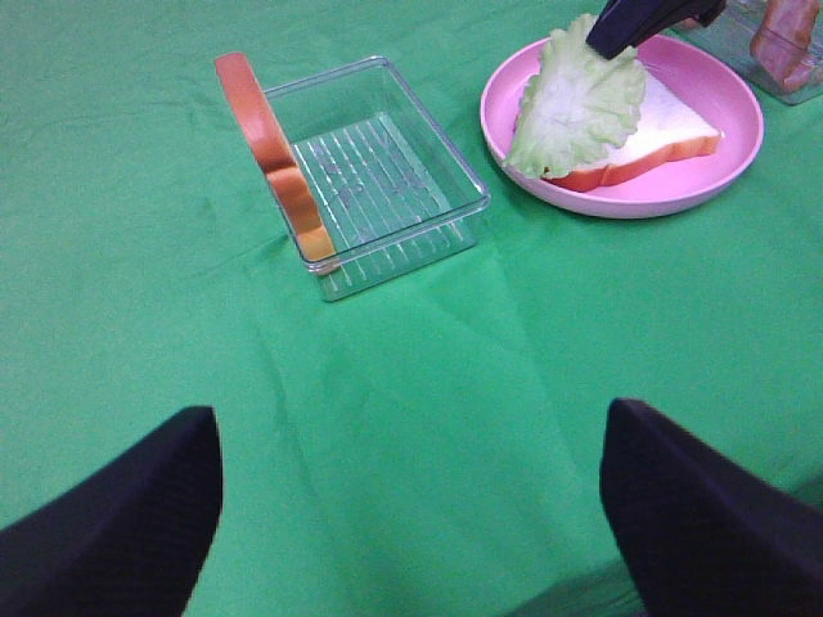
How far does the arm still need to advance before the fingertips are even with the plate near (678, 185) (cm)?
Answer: 36.6 cm.
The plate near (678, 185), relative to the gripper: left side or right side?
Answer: Right.
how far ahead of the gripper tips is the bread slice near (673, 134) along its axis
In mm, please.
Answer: 385 mm.
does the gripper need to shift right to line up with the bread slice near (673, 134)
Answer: Yep.
